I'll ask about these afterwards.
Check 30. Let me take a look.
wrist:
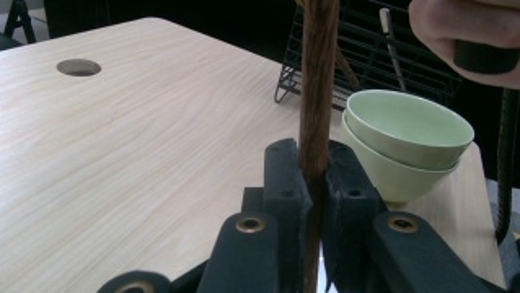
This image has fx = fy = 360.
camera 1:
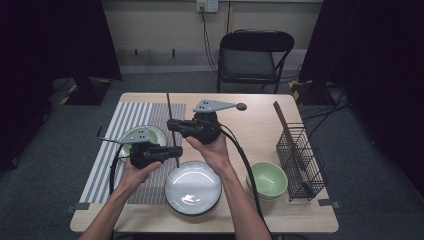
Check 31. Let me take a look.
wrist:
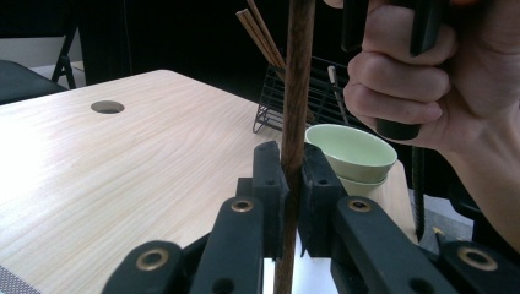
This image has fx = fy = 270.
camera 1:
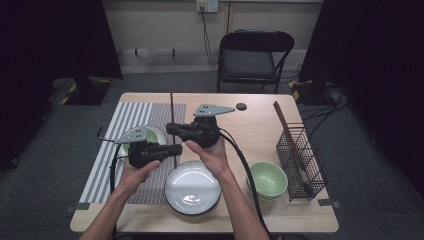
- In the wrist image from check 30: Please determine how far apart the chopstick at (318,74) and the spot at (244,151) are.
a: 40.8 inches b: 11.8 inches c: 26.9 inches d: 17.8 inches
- b
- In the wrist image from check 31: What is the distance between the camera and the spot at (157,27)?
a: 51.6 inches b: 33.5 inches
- a
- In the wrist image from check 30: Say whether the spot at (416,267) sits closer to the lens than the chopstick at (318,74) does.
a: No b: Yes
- b
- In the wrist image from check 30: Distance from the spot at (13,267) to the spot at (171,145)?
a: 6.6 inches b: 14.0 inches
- a
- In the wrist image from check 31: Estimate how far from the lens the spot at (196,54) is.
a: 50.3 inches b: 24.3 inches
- a
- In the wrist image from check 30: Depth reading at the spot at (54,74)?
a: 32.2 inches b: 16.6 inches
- b
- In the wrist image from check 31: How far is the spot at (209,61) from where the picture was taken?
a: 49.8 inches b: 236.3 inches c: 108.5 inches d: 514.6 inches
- a
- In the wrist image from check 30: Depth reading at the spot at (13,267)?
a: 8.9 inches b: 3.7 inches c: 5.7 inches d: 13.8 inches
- a
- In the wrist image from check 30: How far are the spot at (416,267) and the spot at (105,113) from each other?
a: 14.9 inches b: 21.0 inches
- a
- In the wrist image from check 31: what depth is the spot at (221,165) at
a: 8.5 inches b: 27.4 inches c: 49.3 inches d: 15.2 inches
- d
